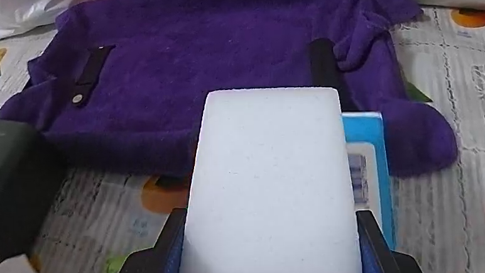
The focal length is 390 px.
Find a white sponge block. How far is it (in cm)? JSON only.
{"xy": [272, 253], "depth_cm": 10.1}
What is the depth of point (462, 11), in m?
0.376
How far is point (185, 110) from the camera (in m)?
0.317
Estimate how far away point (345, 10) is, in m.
0.350
